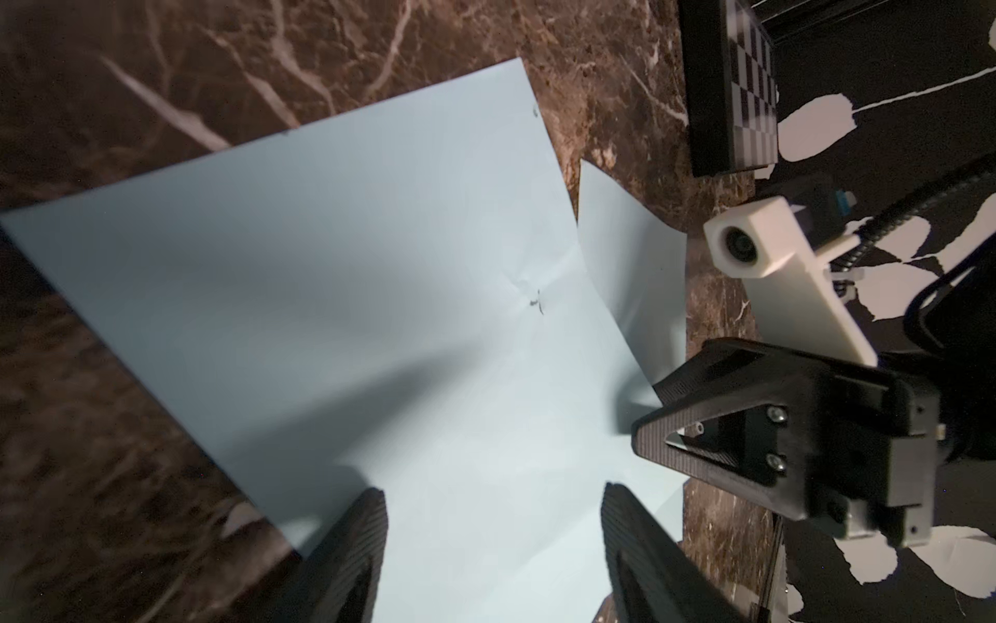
In the wrist camera frame, the gripper points at the sheet at pixel (333,284) by going up.
The sheet at pixel (333,284) lies to the gripper's left.
Along the gripper's pointing direction, the sheet at pixel (333,284) lies ahead of the fingertips by 2.1 centimetres.
